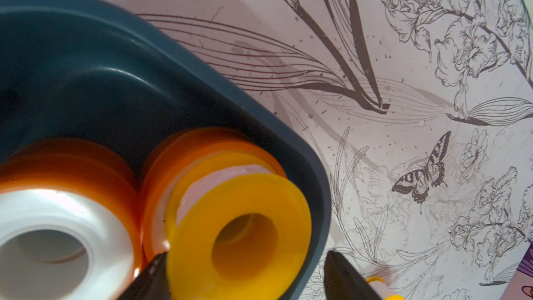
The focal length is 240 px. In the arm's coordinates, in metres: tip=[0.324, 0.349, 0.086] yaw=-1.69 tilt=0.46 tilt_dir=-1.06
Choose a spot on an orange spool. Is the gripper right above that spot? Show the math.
Orange spool: at (46, 215)
Going straight down, the gripper lands at: (249, 268)
Gap right in the image: about -0.070 m
Gap up in the image: about 0.024 m
Image right, in the arm's axes = (cos(yaw), sin(yaw)) = (cos(-1.69), sin(-1.69)) = (-0.119, -0.993)
Image up, in the arm's axes = (-sin(yaw), cos(yaw)) = (0.993, -0.119)
Move = gap right * image right + gap up * image up = -0.070 * (-0.119, -0.993) + 0.024 * (0.993, -0.119) = (0.032, 0.067) m
New position = tip + move = (0.324, 0.349) + (0.032, 0.067) = (0.356, 0.416) m
Distance to move = sqrt(0.032^2 + 0.067^2) = 0.074 m
Lined up (within 0.02 m)? 0.074 >= 0.02, so no
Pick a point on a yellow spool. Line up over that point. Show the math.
Yellow spool: at (222, 276)
Going straight down, the gripper lands at: (249, 268)
Gap right in the image: about -0.012 m
Gap up in the image: about 0.001 m
Image right, in the arm's axes = (cos(yaw), sin(yaw)) = (cos(-1.69), sin(-1.69)) = (-0.119, -0.993)
Image up, in the arm's axes = (-sin(yaw), cos(yaw)) = (0.993, -0.119)
Move = gap right * image right + gap up * image up = -0.012 * (-0.119, -0.993) + 0.001 * (0.993, -0.119) = (0.002, 0.012) m
New position = tip + move = (0.324, 0.349) + (0.002, 0.012) = (0.326, 0.361) m
Distance to move = sqrt(0.002^2 + 0.012^2) = 0.012 m
Lined up before moving (within 0.02 m)? 0.012 < 0.02, so yes
